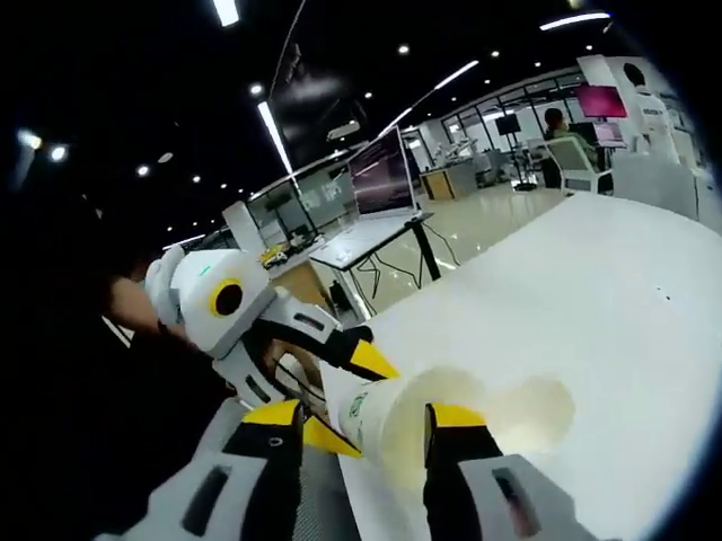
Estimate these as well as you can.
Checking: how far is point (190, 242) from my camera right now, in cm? 485cm.
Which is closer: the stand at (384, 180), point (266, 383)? Point (266, 383).
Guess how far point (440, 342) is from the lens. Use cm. 39cm.
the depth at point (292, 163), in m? 4.88m.
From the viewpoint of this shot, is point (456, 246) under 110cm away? No.
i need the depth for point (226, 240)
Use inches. 203in.
